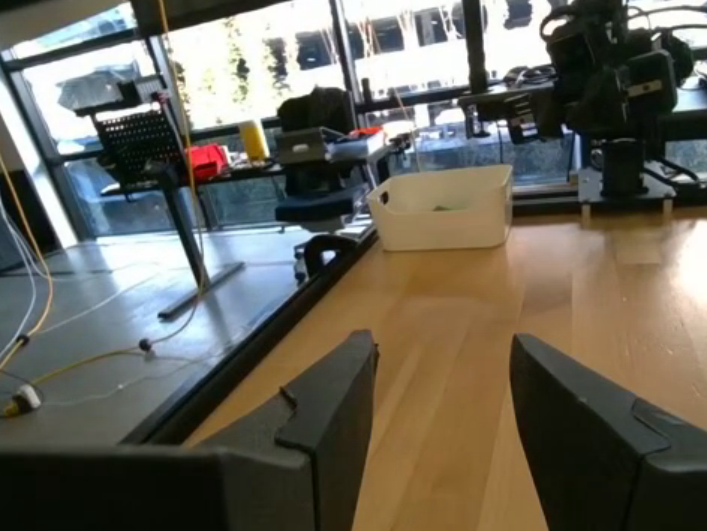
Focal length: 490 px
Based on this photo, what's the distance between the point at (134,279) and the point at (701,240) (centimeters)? I'd say 394.8 cm.
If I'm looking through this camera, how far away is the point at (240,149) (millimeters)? Roughly 3483 mm.
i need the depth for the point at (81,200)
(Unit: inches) The depth is 204.5 in.
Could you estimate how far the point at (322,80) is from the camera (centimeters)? Roughly 357.9 cm from the viewpoint.
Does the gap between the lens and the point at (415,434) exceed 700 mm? No
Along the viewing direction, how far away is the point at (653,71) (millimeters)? About 482 mm from the camera.
